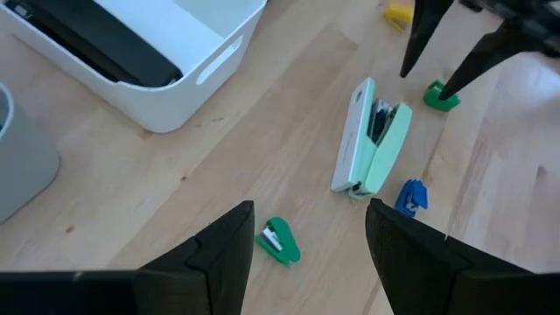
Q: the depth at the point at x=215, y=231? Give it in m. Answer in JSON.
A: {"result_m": 0.08}
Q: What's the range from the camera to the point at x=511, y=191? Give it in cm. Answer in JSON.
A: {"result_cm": 34}
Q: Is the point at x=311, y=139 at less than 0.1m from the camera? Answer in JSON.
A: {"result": false}
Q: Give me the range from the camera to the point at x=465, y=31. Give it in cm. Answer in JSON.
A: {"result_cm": 42}
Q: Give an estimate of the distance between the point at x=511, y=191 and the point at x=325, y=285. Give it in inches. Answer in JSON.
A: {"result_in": 11}
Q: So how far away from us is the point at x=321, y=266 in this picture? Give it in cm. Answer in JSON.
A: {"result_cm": 24}
